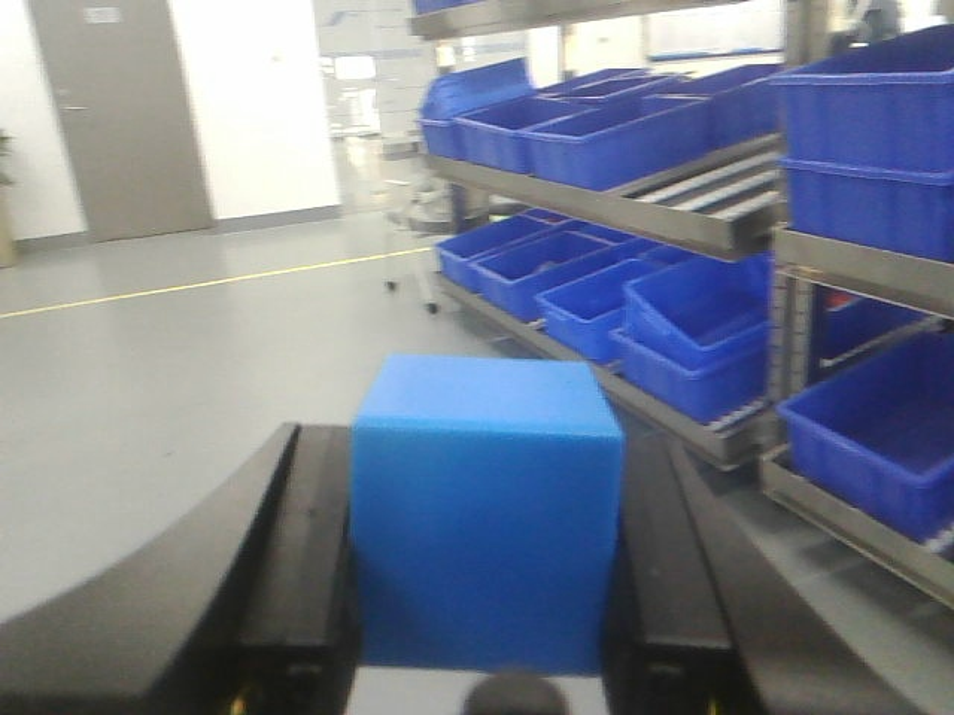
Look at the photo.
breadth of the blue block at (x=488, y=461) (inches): 1.3
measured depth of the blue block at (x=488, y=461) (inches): 3.6
